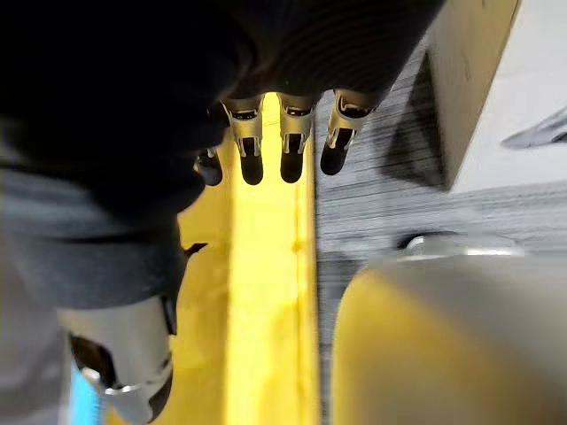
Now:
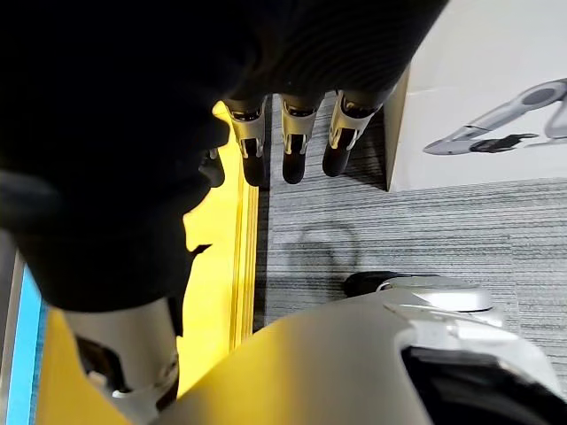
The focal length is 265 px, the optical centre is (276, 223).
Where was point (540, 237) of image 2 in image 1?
out of view
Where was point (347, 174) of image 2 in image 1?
[400, 178]
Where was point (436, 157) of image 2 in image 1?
[514, 150]
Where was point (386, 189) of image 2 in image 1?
[447, 191]
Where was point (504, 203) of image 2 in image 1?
out of view
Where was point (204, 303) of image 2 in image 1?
[262, 314]
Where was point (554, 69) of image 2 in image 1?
out of view
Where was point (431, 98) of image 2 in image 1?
[522, 85]
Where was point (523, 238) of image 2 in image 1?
out of view
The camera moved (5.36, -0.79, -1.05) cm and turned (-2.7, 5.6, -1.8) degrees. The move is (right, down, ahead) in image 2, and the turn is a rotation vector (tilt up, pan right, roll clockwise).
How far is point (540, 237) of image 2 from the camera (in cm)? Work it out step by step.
Same point in image 1: out of view, so can't triangulate
Depth by eye ≈ 45.4 cm
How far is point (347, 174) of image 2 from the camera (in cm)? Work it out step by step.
Same point in image 1: (400, 178)
Lens distortion: small
Without the rotation = (400, 178) rotated by (2.7, -5.6, 1.8) degrees = (372, 171)
Parallax in x = 372 - 347 = 25 px
Pixels from centre = 372 - 276 = 96 px
Depth = (focal length · move right - pixels from centre · move ahead) / parallax = (265 · 5.36 - 96 · (-1.05)) / 25 = (1420.4 - (-100.8)) / 25 = 1521.2 / 25 = 60.8 cm
